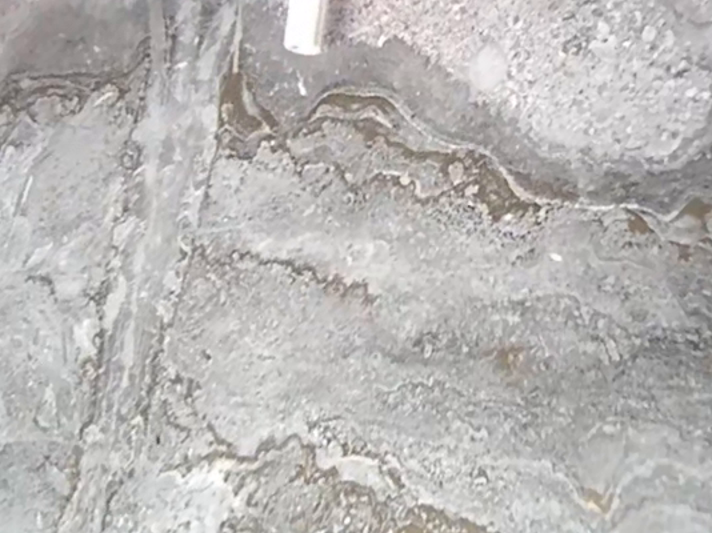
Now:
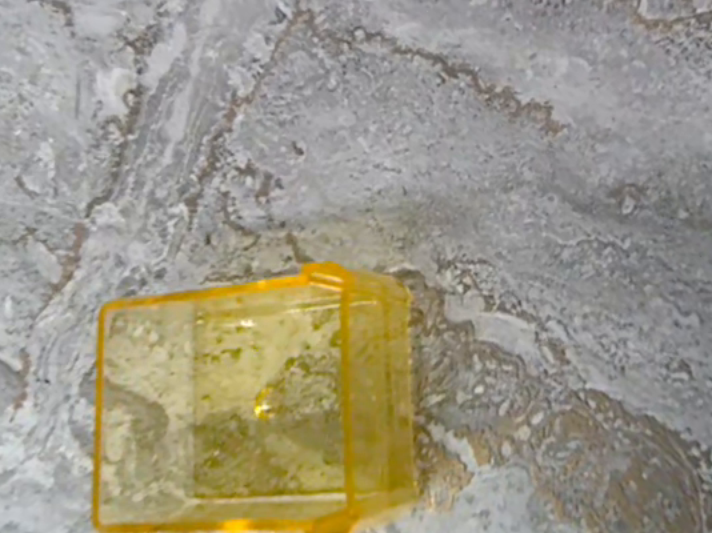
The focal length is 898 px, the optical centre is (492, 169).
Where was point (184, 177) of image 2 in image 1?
[137, 394]
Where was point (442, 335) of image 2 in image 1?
[317, 482]
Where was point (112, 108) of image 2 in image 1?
[86, 351]
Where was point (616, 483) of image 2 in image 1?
out of view
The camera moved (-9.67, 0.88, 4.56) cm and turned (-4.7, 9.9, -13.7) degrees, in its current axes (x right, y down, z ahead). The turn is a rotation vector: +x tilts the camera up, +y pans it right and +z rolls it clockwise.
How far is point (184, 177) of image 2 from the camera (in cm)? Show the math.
Match in image 1: (137, 394)
Lens distortion: small, but non-square pixels can throw off triangulation
Depth ≈ 22.4 cm
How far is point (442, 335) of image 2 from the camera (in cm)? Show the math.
Match in image 1: (317, 482)
Lens distortion: small, but non-square pixels can throw off triangulation
Depth ≈ 19.9 cm
